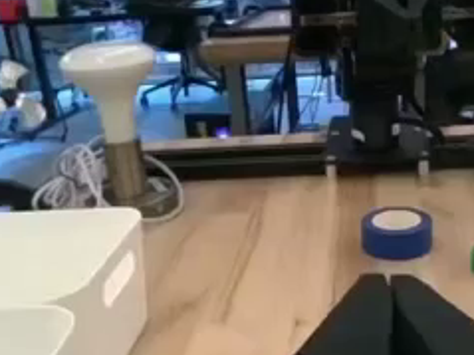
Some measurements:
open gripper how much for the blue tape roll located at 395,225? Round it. 2 in.
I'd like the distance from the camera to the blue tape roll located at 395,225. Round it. 22 in.
